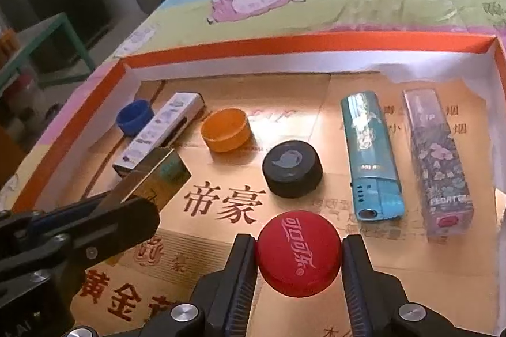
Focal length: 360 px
Planning a pinch grasp on the black round cap at pixel (294,172): how wide is it?

3cm

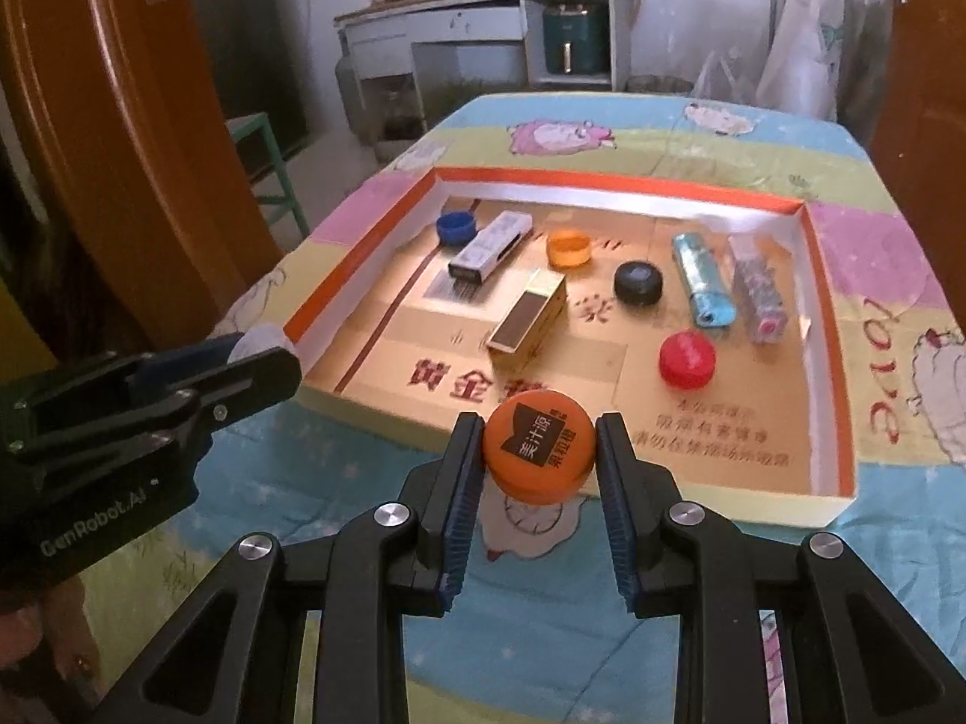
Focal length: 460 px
Planning a pinch grasp on the black label at pixel (533,430): how wide is it?

1cm

